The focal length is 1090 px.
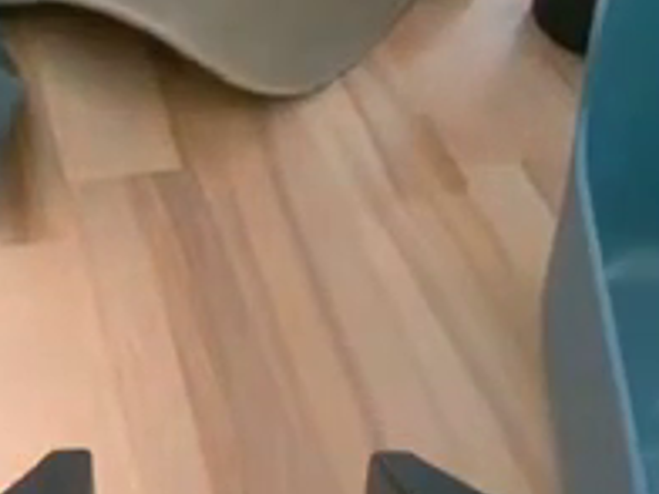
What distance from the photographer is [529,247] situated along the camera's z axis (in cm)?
38.3

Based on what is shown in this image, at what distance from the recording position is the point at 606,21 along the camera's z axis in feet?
0.99

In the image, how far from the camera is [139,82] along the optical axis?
416 mm

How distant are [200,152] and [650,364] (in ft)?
0.54

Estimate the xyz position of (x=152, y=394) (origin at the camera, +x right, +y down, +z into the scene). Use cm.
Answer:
(-5.3, 4.4, 31.6)

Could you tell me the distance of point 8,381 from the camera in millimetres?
311

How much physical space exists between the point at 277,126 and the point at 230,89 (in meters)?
0.03

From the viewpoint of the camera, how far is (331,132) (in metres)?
0.41

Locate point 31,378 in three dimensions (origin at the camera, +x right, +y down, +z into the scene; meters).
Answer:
(-0.089, 0.039, 0.313)

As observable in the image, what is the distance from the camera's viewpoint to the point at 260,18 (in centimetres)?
41.5

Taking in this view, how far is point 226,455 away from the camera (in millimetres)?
306

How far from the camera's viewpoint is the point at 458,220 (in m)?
0.39

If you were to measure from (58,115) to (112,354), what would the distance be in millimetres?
114

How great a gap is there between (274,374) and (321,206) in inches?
2.97

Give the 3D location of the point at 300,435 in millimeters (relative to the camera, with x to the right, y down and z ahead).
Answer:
(-9, 54, 315)

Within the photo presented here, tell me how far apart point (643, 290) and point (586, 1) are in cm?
13.2

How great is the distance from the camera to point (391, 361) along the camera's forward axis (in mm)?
339
